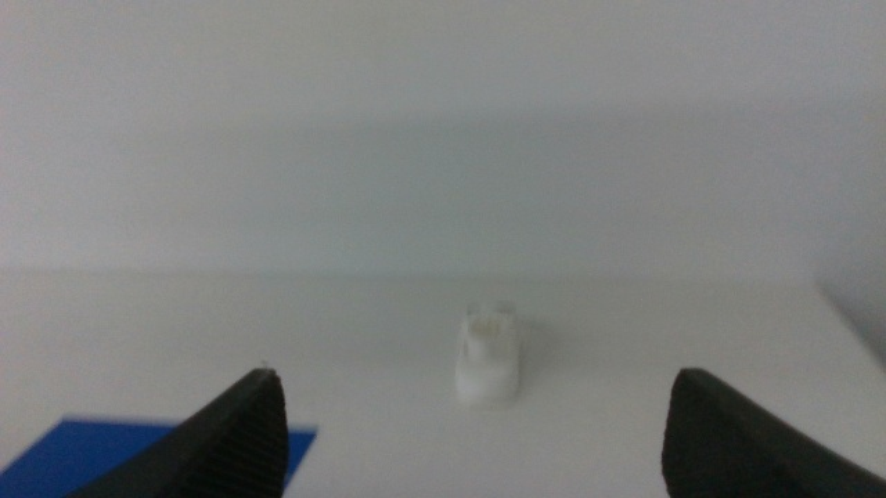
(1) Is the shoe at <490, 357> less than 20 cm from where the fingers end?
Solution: no
